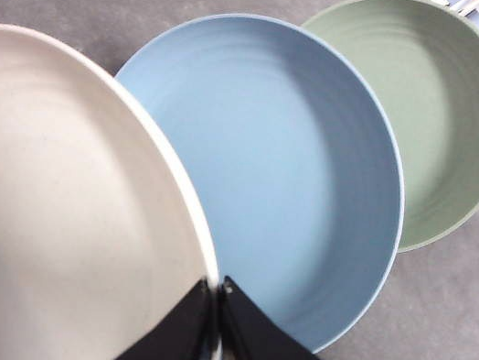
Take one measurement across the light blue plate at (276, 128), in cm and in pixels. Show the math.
Real size ~ 18.0 cm
Edge pixels: (209, 16), (364, 310)
Size in the image = sqrt((364 - 209)**2 + (310 - 16)**2) = 332 px
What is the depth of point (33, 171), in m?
0.172
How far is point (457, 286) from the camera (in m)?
0.466
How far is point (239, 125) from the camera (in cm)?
26.0
